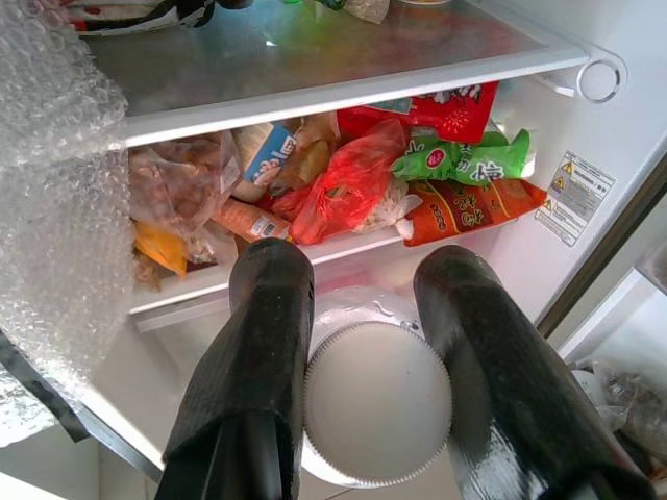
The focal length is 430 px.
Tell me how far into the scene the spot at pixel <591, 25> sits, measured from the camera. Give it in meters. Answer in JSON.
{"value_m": 0.458}
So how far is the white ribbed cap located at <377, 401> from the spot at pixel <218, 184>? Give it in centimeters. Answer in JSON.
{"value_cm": 41.1}
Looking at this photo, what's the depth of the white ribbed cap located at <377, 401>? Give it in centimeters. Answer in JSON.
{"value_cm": 7.2}
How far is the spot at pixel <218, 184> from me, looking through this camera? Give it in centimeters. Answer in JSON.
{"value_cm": 44.9}
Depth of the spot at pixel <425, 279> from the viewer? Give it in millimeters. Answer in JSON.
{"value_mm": 97}
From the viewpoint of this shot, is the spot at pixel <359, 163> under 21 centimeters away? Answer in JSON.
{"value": false}
